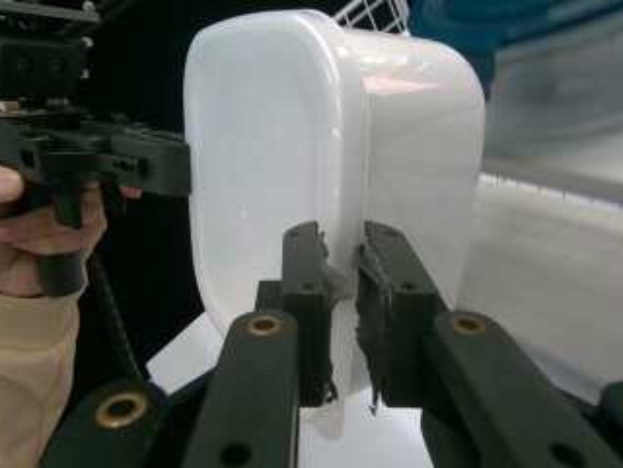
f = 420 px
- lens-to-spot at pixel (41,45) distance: 21.7 cm
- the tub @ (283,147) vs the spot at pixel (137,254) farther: The spot at pixel (137,254)
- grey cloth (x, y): Can't see any grey cloth
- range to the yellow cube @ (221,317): Not found
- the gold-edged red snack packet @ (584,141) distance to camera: Not in frame
